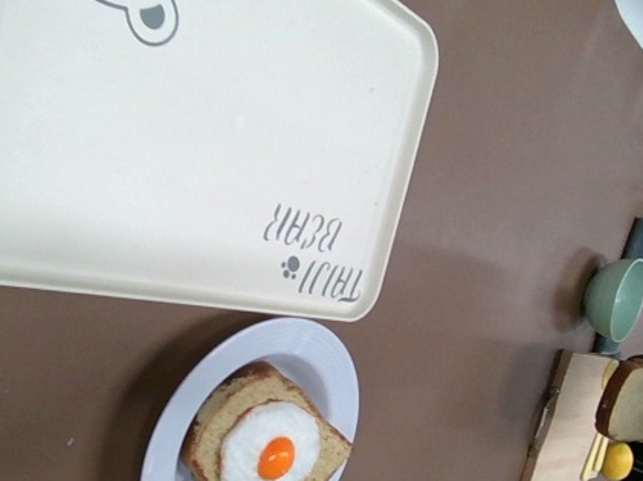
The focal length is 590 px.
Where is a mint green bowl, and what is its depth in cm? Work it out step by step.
Position in the image: (617, 290)
Edge pixels: (601, 333), (628, 260)
Size in the image = sqrt((628 - 601)^2 + (333 - 260)^2) = 78 px
True size: about 11.5 cm
Depth = focal length * true size / size in the image = 590 * 11.5 / 78 = 87.0 cm
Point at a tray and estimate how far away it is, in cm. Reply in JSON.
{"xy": [179, 119], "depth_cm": 38.0}
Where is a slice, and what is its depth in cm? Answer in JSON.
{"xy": [257, 387], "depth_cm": 44.9}
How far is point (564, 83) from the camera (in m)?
0.71
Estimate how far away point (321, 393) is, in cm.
51.1
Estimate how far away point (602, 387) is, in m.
1.03
